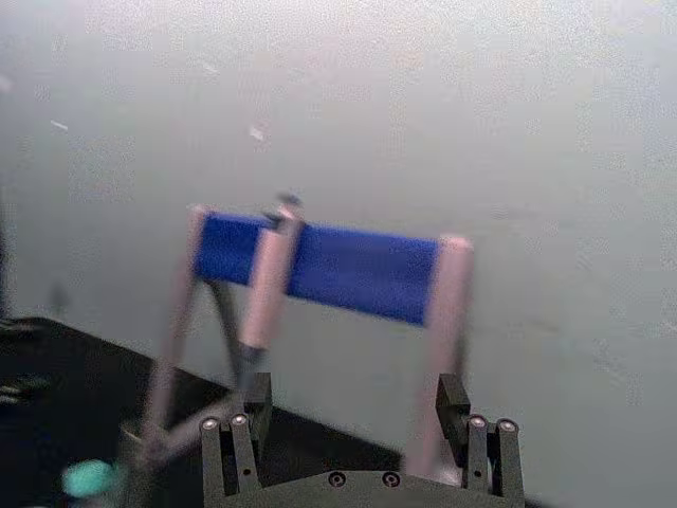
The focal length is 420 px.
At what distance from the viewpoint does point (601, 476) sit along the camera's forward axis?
39.1 centimetres

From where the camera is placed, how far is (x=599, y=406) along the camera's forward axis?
15.17 inches

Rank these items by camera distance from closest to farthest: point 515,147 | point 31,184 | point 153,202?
point 515,147 < point 153,202 < point 31,184

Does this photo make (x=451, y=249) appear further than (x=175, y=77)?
No

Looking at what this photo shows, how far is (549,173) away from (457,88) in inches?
4.74

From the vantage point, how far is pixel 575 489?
0.403 metres

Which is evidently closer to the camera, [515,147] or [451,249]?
[451,249]

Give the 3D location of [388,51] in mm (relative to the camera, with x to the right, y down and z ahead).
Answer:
(55, -213, 434)

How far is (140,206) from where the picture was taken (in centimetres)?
65.3

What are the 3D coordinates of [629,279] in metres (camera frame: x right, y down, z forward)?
(0.258, 0.022, 0.362)

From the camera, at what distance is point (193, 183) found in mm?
592

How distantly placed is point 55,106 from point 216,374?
544 mm

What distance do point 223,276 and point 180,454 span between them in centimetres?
21.1

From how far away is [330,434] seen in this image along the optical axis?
1.682 ft

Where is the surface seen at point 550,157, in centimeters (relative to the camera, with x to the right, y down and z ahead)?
(19.6, -8.9, 37.7)

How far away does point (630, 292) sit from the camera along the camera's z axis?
362mm

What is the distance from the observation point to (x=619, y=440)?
0.381 metres

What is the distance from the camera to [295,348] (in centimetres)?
54.4

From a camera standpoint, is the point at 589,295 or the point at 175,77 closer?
the point at 589,295

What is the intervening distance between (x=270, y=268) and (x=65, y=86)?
605 millimetres

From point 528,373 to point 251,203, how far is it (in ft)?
1.246

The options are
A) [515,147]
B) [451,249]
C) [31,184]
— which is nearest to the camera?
[451,249]

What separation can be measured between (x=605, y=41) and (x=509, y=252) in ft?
0.640
